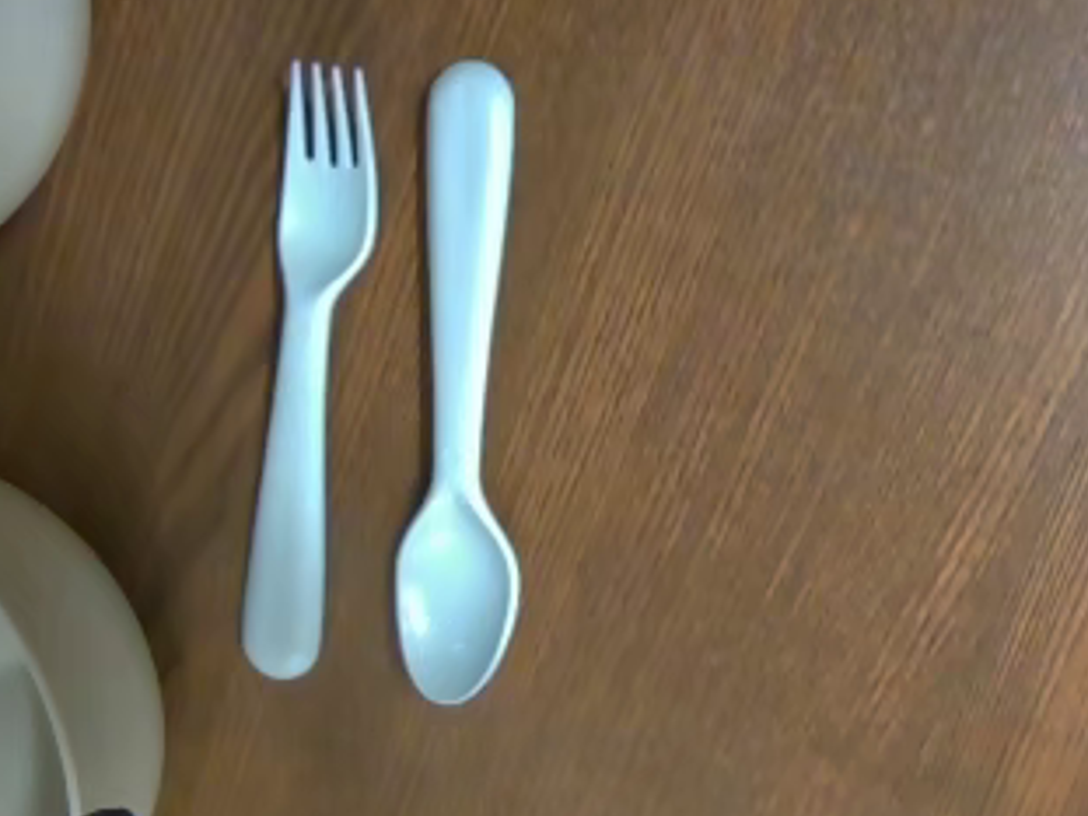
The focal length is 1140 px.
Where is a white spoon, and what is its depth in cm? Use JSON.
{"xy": [456, 590], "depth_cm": 29.7}
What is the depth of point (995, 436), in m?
0.280
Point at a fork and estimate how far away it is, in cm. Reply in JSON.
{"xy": [327, 229], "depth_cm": 28.8}
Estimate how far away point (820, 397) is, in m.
0.284
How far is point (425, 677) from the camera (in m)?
0.302
